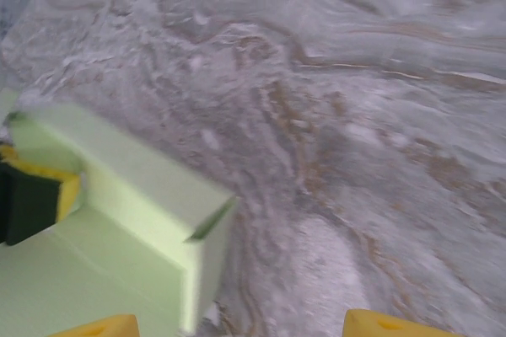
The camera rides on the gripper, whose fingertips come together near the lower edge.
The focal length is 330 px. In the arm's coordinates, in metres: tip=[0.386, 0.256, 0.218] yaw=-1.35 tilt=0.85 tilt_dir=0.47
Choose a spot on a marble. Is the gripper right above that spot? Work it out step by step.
Marble: at (349, 115)
Where the gripper would land: (305, 330)
Gap right in the image ≈ 0.061 m
Gap up in the image ≈ 0.197 m
Image right, in the arm's axes = (cos(yaw), sin(yaw)) = (cos(-1.35), sin(-1.35)) = (0.219, -0.976)
Image up, in the arm's axes = (-sin(yaw), cos(yaw)) = (0.976, 0.219)
Move = gap right × image right + gap up × image up = 0.061 × (0.219, -0.976) + 0.197 × (0.976, 0.219) = (0.206, -0.016) m
Target = tip + move = (0.386, 0.256) + (0.206, -0.016) = (0.592, 0.240) m
Distance to move = √(0.206² + (-0.016)²) = 0.207 m
Lined up (within 0.02 m)? 0.207 ≥ 0.02, so no
